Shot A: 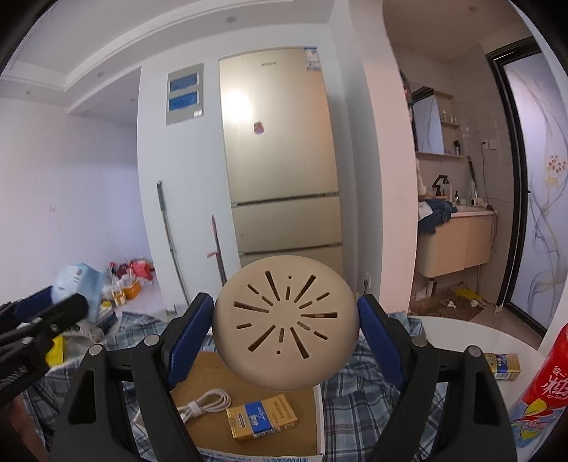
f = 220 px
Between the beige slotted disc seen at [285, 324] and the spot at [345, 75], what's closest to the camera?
The beige slotted disc seen at [285, 324]
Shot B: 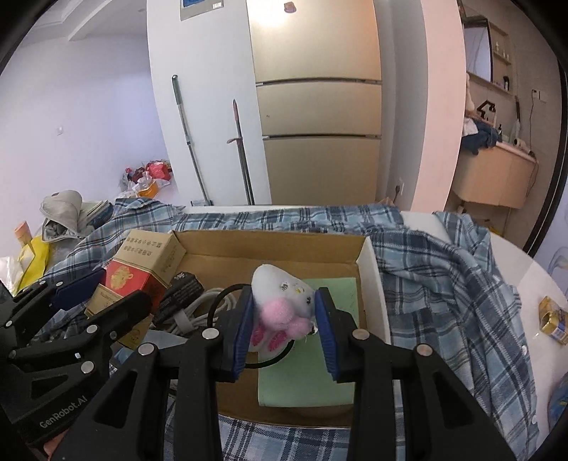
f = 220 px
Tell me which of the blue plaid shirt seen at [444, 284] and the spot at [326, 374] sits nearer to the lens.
The spot at [326, 374]
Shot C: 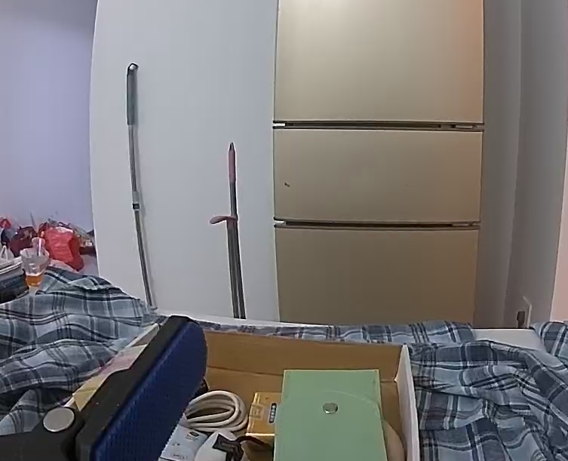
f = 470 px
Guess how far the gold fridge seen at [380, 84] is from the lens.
106.1 cm
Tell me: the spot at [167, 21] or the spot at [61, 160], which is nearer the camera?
The spot at [167, 21]
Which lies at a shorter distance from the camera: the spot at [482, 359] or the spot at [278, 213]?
The spot at [482, 359]
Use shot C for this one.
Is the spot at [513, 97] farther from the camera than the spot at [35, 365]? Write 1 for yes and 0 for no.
1
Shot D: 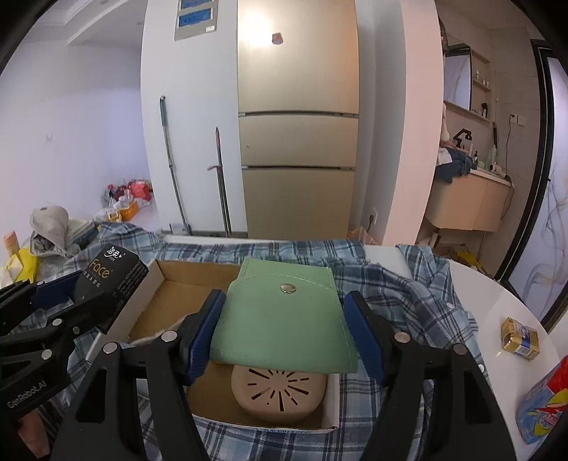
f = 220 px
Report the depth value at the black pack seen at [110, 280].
11.4 cm
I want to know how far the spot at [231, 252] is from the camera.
35.9 cm
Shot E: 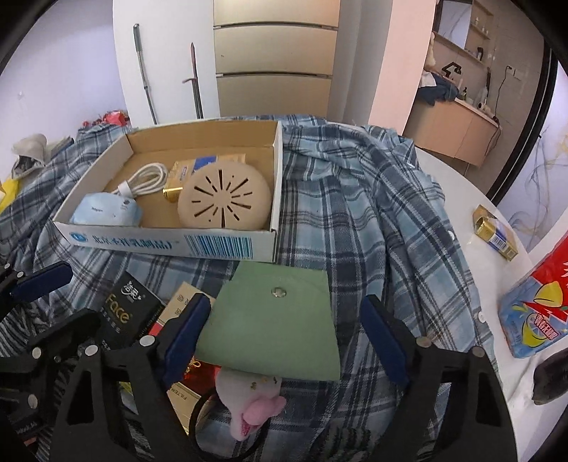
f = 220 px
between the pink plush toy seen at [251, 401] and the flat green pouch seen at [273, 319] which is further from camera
The flat green pouch
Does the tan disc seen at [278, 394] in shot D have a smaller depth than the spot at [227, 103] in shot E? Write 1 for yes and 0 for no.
1
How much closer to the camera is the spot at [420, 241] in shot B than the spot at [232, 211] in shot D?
140.9 cm
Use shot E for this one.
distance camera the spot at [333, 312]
15.0 cm
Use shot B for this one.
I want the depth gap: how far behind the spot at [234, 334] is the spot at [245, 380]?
7.1 cm
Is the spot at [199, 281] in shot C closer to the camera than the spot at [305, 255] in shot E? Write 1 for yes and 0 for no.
0
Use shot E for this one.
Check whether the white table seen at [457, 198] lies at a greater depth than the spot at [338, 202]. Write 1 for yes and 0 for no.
1
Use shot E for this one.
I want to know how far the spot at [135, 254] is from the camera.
16.6 cm
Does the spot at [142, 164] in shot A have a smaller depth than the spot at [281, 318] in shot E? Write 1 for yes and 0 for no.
0
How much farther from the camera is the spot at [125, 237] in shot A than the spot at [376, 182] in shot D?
132.6 cm
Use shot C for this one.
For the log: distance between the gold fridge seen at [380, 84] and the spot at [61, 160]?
292.5 cm
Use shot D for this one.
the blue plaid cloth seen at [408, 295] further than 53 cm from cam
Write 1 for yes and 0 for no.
0
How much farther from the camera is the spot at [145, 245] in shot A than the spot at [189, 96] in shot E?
179.8 cm
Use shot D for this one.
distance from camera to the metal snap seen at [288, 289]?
13.4 cm
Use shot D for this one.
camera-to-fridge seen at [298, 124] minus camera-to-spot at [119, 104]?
-110.4 cm
